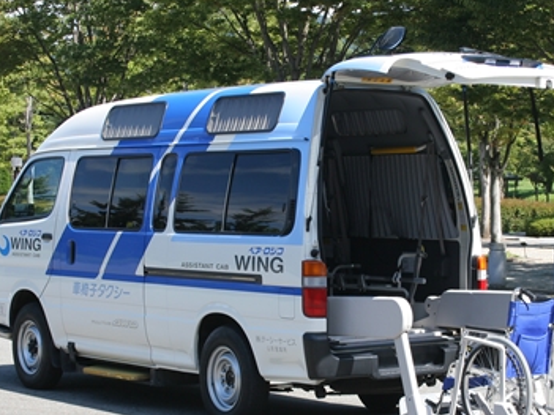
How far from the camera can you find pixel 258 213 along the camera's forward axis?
8862 millimetres

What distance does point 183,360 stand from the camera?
31.1ft

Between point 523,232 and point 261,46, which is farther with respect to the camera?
point 523,232

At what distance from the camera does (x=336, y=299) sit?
8.61m

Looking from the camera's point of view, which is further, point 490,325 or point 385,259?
point 385,259

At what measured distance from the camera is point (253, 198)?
29.3 ft

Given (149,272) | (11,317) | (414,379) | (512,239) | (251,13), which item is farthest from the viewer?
(512,239)

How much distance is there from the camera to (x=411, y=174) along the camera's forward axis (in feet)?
32.3

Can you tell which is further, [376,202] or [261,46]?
[261,46]

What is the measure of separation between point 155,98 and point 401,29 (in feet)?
7.23

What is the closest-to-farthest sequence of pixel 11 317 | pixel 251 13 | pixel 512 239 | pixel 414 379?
pixel 414 379 < pixel 11 317 < pixel 251 13 < pixel 512 239

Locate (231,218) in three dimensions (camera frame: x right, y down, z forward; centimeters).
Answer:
(-34, 8, 907)

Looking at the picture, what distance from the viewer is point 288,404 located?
10.6 metres

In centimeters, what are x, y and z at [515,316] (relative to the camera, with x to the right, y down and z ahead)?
(159, 73, 798)

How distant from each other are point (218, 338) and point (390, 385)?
134 centimetres

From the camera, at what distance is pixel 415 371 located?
8.70 metres

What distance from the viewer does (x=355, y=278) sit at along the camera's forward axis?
32.1ft

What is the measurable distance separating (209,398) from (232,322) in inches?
24.9

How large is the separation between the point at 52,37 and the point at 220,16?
5559mm

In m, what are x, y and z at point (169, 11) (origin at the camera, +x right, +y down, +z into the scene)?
(-2.24, -4.09, 25.41)

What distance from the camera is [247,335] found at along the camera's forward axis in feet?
28.8

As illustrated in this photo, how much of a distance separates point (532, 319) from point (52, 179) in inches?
197

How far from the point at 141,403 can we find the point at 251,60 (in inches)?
657
